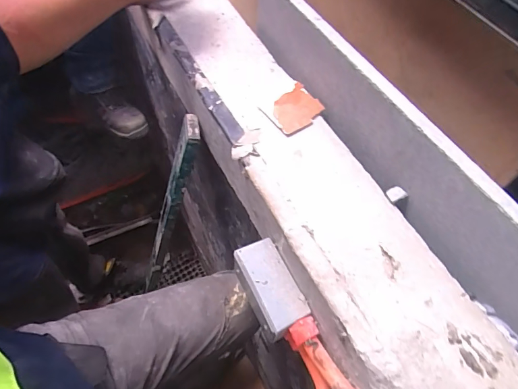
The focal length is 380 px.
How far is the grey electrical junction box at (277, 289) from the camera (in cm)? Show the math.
Edges: (238, 248), (282, 337)
Real size ~ 12.9 cm
Apparent size = sqrt((282 - 238)**2 + (337 - 248)**2) = 99 px
Depth = focal length * real size / apparent size = 380 * 12.9 / 99 = 49.5 cm
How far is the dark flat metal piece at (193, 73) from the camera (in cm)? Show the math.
Edges: (158, 24), (238, 140)
Real size ~ 22.1 cm
Apparent size = sqrt((238 - 158)**2 + (140 - 24)**2) = 141 px
Depth = focal length * real size / apparent size = 380 * 22.1 / 141 = 59.6 cm
